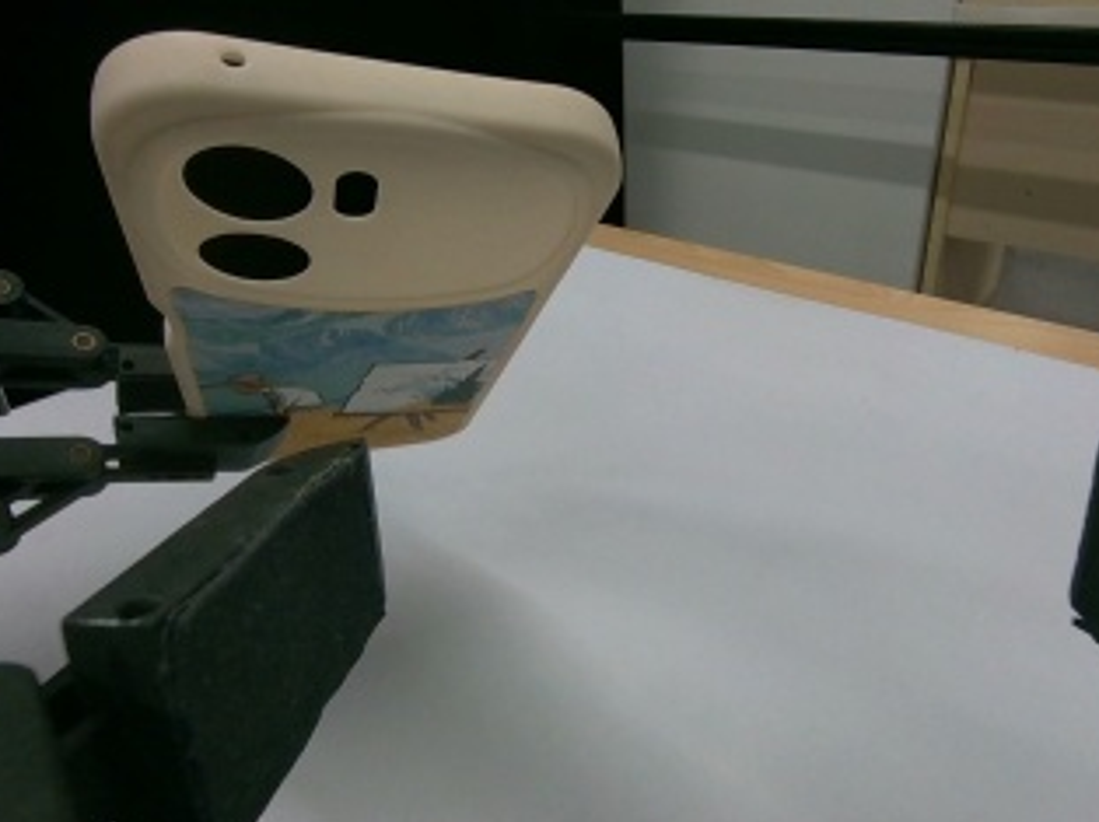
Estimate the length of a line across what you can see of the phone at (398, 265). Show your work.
True size ≈ 8.0 cm
Edges: (122, 224), (551, 289)
Size in the image = √((551 − 122)² + (289 − 224)²) = 434 px
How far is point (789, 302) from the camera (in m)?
0.485
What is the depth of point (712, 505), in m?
0.315
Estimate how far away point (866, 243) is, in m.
1.552
